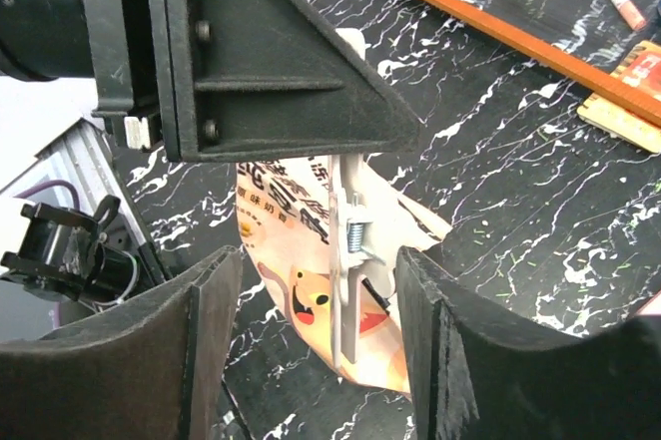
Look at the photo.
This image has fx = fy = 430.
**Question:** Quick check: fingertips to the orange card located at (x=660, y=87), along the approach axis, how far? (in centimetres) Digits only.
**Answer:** 25.9

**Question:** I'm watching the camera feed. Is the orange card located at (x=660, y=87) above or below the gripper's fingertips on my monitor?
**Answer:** above

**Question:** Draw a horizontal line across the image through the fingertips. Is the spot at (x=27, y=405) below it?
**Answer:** yes

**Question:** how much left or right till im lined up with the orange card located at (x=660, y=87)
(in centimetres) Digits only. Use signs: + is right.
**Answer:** +31.5

